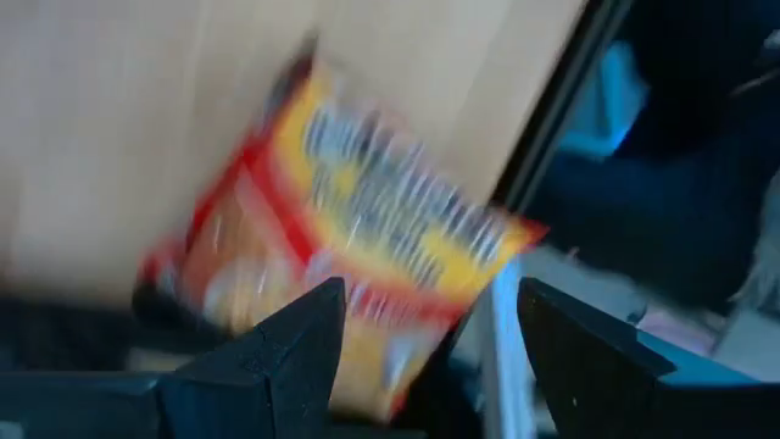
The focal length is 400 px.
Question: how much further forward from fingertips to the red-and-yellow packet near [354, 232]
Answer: 8.8 cm

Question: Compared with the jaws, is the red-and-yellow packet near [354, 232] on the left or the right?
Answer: left

